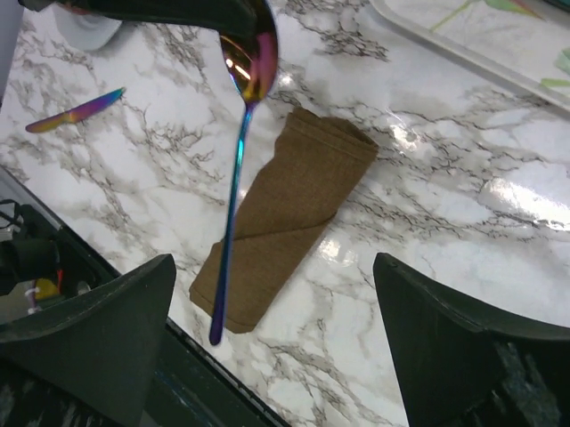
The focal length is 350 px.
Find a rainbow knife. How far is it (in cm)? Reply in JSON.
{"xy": [85, 110], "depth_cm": 48.1}
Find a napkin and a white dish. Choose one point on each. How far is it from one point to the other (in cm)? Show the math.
Napkin: at (323, 156), depth: about 30.5 cm
White dish: at (87, 33), depth: about 44.7 cm
Gap in the image plane: about 34.4 cm
Depth gap = 44.7 - 30.5 = 14.2 cm
Distance = sqrt(gap in the image plane^2 + depth gap^2) = sqrt(34.4^2 + 14.2^2) = 37.2 cm
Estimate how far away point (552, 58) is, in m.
0.258
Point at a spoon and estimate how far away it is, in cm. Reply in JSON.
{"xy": [252, 57], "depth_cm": 16.7}
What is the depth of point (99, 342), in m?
0.090
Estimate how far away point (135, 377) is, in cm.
11.0
